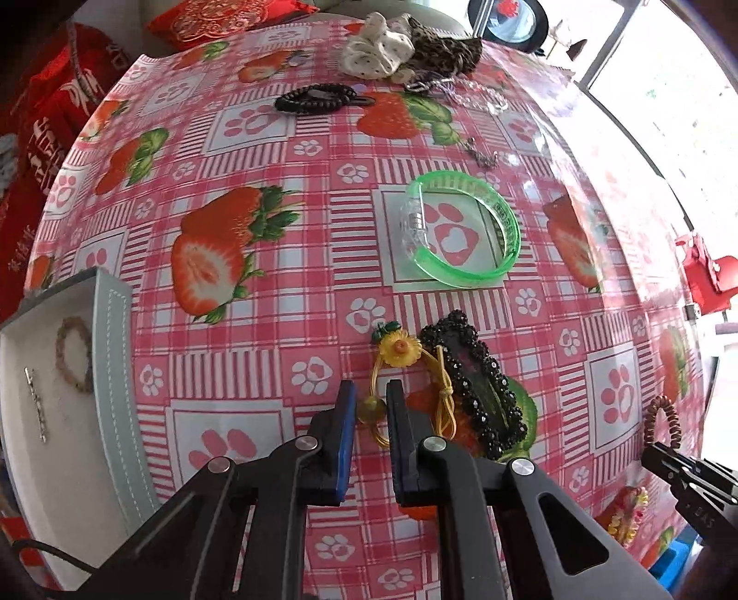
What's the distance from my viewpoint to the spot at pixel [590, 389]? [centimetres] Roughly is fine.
That's 14 cm.
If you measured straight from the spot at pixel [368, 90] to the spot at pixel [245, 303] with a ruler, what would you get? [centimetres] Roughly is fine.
Somewhere around 21 cm.
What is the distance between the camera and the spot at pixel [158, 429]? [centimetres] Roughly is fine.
Close to 12 cm.
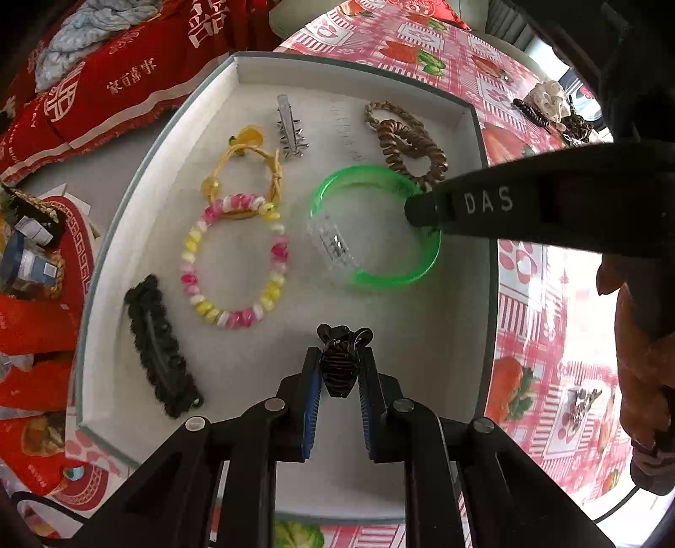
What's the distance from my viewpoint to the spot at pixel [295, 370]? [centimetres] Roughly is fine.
That's 13 cm.
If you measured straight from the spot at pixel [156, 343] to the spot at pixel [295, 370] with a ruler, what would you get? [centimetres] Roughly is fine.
Somewhere around 8 cm.
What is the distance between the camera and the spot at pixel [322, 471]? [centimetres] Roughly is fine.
Close to 12 cm.
